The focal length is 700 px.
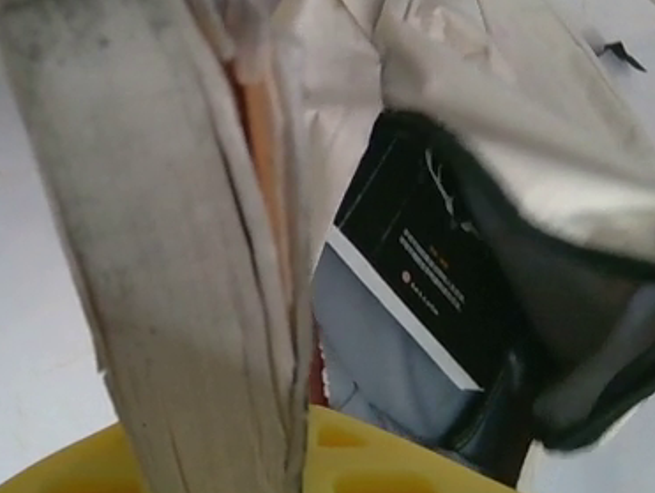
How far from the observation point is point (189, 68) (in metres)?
0.046

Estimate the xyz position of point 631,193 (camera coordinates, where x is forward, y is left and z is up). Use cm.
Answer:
(32.0, -13.1, 2.4)

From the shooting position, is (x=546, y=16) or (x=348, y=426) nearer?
(x=348, y=426)

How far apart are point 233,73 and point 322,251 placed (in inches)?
13.10

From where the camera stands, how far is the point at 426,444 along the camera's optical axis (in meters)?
0.426

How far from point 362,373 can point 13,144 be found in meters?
0.220

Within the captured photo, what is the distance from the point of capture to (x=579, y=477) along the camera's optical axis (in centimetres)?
57.8

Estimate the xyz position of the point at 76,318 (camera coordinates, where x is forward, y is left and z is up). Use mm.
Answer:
(307, 114, -33)

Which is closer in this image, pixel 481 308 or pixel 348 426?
pixel 348 426

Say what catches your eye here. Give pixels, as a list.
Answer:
- bag [468,60]

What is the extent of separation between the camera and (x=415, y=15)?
412 millimetres

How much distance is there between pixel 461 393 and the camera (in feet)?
1.475

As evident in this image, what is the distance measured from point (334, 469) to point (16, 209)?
259mm

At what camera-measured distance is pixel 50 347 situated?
0.298m

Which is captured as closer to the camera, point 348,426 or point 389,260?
point 348,426

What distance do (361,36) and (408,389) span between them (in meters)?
0.205

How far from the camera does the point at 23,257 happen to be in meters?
0.292

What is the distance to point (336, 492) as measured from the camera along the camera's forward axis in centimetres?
7.3
